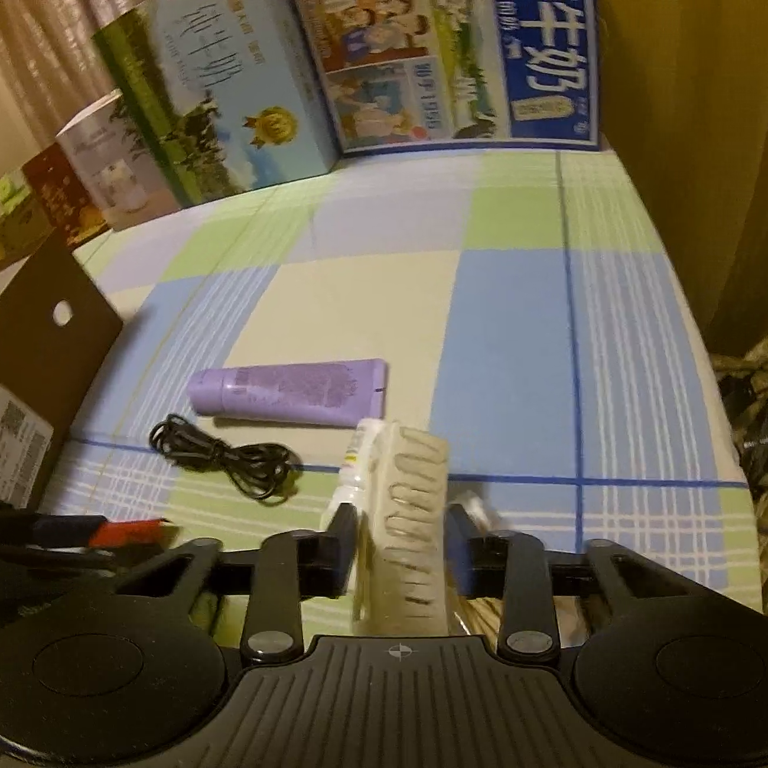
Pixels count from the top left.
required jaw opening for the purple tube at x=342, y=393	3.2 cm
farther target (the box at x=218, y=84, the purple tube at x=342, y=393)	the box
